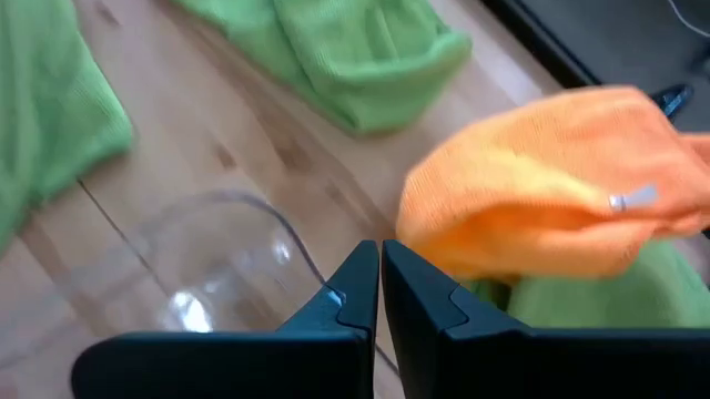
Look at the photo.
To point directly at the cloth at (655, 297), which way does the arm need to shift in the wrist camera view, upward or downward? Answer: Aiming the end effector at the cloth at (655, 297) requires, in the camera image, a move down.
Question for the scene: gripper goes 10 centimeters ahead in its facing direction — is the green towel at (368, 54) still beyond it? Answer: Yes.
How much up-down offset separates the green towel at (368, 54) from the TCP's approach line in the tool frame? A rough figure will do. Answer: In tool coordinates, the vertical delta from the gripper's pointing axis to the green towel at (368, 54) is 6 centimeters up.
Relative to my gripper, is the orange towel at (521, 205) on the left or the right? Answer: Relative to the end effector, the orange towel at (521, 205) falls on the right.
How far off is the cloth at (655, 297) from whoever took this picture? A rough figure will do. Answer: In this image, the depth of the cloth at (655, 297) is roughly 23 centimeters.
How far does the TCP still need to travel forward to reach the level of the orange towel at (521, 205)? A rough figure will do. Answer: Along the tool axis, the orange towel at (521, 205) sits beyond the tool tip by 9 centimeters.
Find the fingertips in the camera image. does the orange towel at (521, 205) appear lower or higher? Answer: In the camera image, the orange towel at (521, 205) appears higher than the fingertips.
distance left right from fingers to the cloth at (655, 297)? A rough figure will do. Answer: With respect to the gripper tips, the lateral displacement of the cloth at (655, 297) is 18 centimeters to the right.
